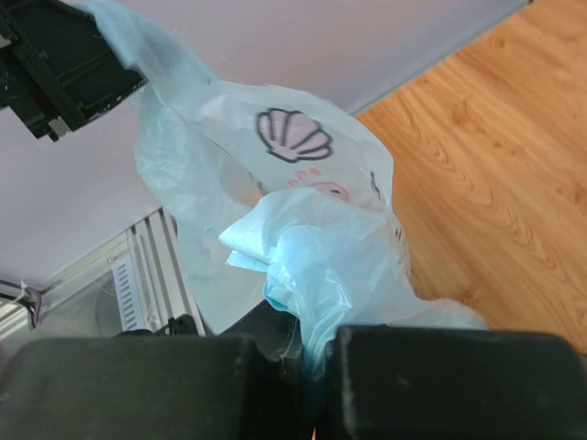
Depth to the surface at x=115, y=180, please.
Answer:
620 mm
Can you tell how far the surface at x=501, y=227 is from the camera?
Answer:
462 mm
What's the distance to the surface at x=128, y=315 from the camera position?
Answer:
626 mm
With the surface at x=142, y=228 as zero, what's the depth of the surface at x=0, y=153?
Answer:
-183 mm
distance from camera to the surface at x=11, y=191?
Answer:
561 mm
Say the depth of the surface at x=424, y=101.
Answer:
581 mm
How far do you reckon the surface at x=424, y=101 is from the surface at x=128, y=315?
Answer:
561 mm
